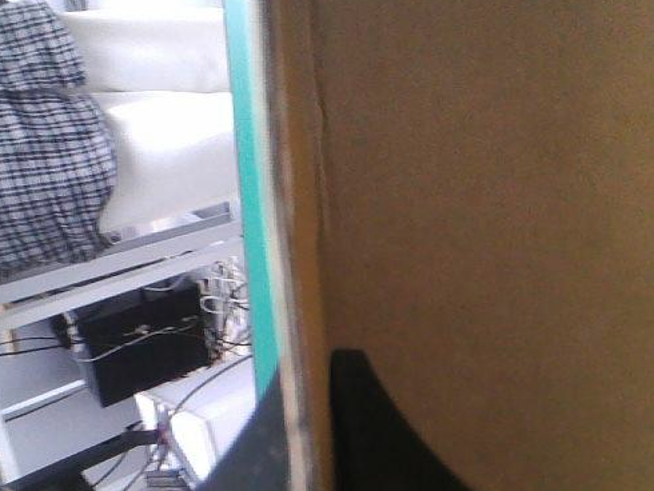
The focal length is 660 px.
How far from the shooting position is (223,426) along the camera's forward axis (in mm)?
1510

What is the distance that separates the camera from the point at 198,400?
159.8cm

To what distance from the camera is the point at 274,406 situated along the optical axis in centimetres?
9.6

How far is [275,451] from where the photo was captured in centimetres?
8.4

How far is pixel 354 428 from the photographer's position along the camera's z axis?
89 mm

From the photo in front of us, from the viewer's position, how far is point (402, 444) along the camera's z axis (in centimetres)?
8.5

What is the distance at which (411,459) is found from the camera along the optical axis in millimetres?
82
